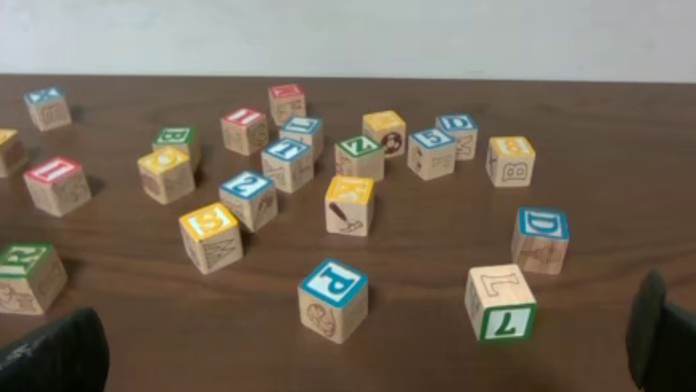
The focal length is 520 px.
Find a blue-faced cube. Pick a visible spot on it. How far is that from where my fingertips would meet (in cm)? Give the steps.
Where the fingertips would meet: at (362, 356), depth ~ 9.5 cm
Blue-faced cube: at (333, 288), depth ~ 28.8 cm
Ahead = object depth - fingertip depth = 28.8 - 9.5 = 19.3 cm
Right of the fingertips ~ -1.6 cm
Down from the fingertips ~ 3.3 cm
Distance = sqrt(ahead**2 + right**2 + down**2) = sqrt(19.3**2 + (-1.6)**2 + 3.3**2) = 19.6 cm
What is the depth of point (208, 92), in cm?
58.1
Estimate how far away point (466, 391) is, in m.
0.268
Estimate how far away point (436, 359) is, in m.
0.284
